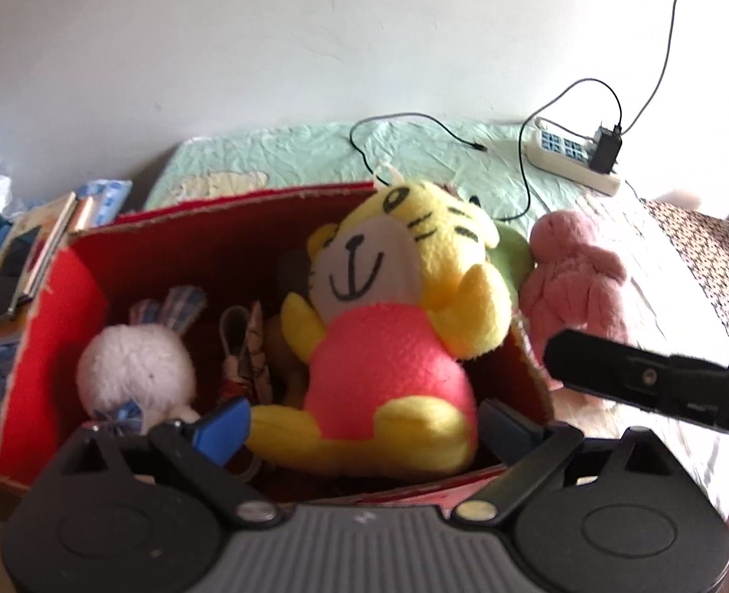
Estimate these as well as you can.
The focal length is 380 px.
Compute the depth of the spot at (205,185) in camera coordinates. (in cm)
46.4cm
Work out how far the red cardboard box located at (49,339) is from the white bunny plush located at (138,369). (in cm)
9.1cm
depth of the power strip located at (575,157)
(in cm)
49.1cm
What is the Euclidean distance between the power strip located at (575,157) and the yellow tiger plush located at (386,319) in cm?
50.3cm
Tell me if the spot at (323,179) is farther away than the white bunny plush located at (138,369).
yep
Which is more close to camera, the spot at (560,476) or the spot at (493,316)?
the spot at (560,476)
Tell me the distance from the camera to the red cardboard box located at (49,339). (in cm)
18.4cm
